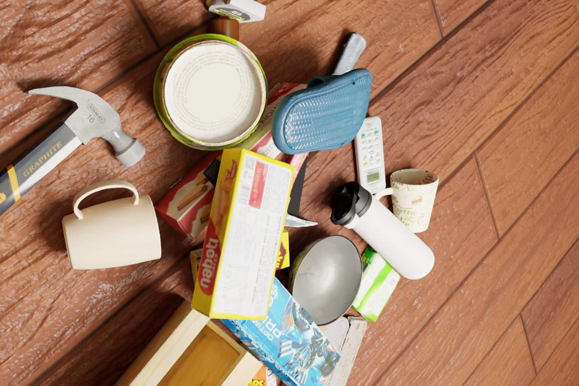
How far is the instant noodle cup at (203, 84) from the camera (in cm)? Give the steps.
Edges: (210, 33), (210, 150)
True size across the view ≈ 14.2 cm
Size in the image = 150 - 33 = 117 px
Focal length ≈ 490 px
Distance from the camera = focal length × true size / size in the image = 490 × 14.2 / 117 = 59.5 cm
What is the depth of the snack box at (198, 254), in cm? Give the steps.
Edges: (191, 270), (289, 247)
True size across the view ≈ 14.7 cm
Size in the image = √((289 - 191)² + (270 - 247)²) = 101 px
Distance from the camera = focal length × true size / size in the image = 490 × 14.7 / 101 = 71.3 cm
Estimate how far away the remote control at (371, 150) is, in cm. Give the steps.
Edges: (367, 117), (372, 193)
True size across the view ≈ 13.1 cm
Size in the image = √((372 - 367)² + (193 - 117)²) = 76 px
Distance from the camera = focal length × true size / size in the image = 490 × 13.1 / 76 = 84.5 cm
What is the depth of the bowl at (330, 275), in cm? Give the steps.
Edges: (325, 237), (325, 324)
True size across the view ≈ 14.3 cm
Size in the image = 324 - 237 = 87 px
Distance from the camera = focal length × true size / size in the image = 490 × 14.3 / 87 = 80.5 cm
